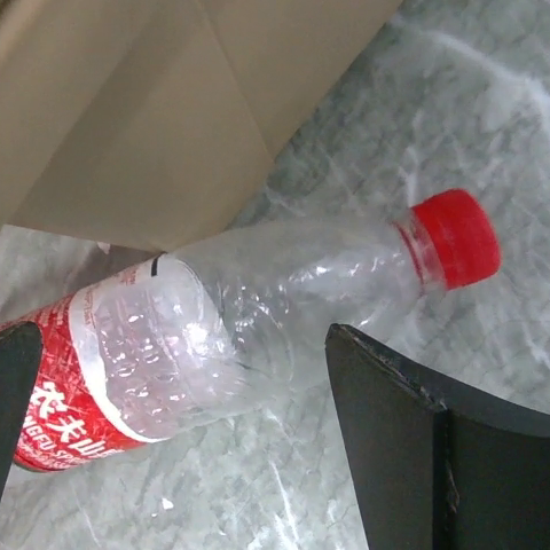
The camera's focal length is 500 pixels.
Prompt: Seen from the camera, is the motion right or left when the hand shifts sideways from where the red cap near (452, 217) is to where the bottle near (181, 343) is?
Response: left

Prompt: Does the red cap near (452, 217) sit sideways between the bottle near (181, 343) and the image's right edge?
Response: yes

